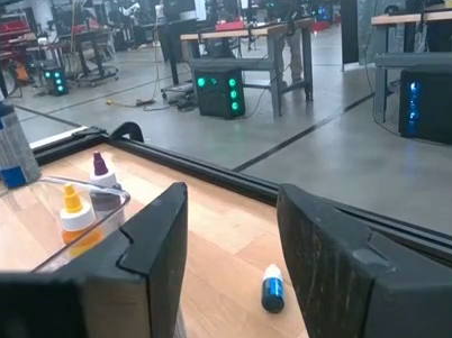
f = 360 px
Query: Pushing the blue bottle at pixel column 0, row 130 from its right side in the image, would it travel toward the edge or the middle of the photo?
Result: The edge.
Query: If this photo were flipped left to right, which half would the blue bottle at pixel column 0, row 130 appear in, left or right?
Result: Right.
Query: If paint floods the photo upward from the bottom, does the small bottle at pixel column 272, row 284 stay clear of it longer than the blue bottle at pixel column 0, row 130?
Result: No.
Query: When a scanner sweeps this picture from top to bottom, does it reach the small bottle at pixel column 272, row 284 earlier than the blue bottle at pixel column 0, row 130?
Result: No.
